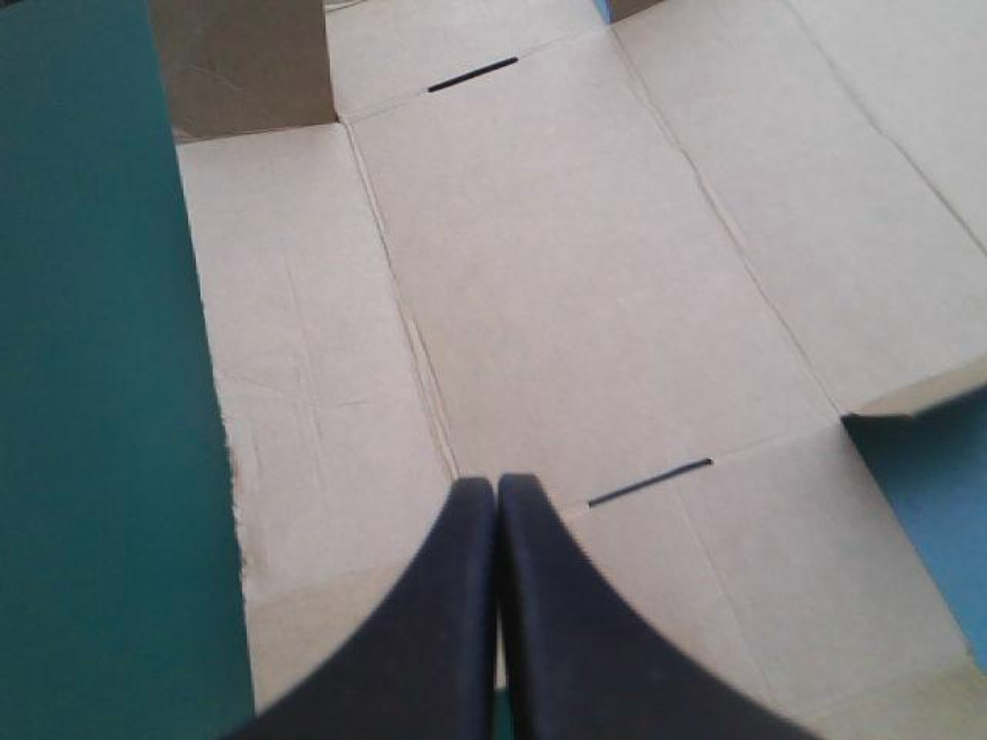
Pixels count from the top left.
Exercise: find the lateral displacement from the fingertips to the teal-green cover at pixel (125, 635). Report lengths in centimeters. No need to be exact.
left 17 cm
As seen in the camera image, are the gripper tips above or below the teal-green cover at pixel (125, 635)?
above
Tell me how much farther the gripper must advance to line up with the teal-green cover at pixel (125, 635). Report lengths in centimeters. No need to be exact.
approx. 19 cm
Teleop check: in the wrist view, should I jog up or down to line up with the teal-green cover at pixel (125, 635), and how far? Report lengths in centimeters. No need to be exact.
down 19 cm
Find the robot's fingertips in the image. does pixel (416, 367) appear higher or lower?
higher
